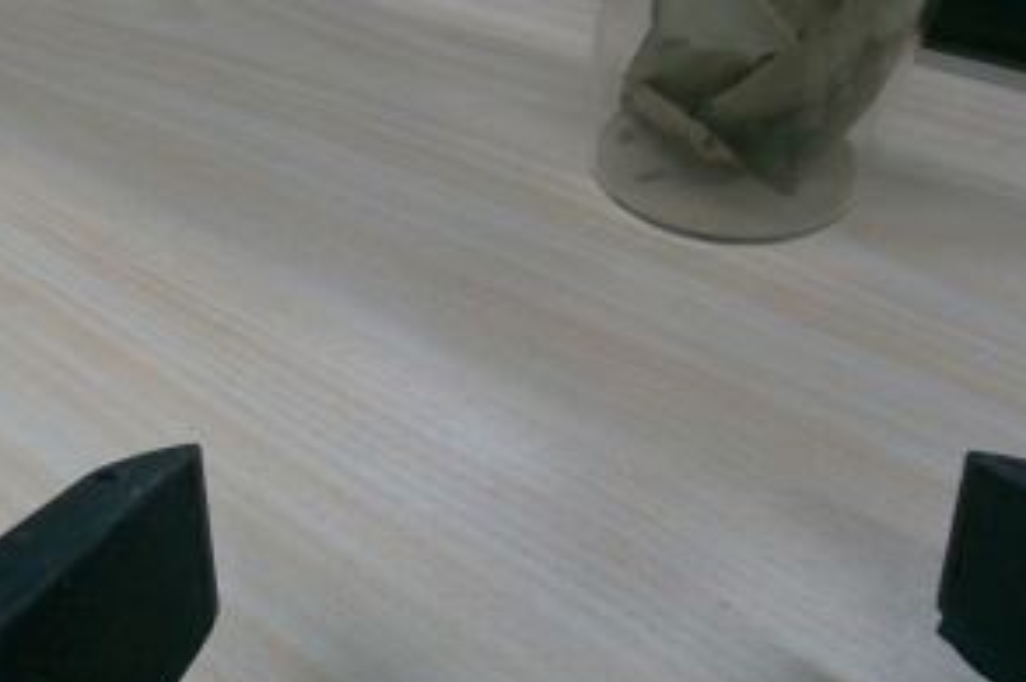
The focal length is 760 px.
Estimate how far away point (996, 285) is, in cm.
15.5
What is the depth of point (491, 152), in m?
0.19
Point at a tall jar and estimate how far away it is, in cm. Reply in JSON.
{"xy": [740, 82], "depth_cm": 14.3}
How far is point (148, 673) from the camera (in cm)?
7.2
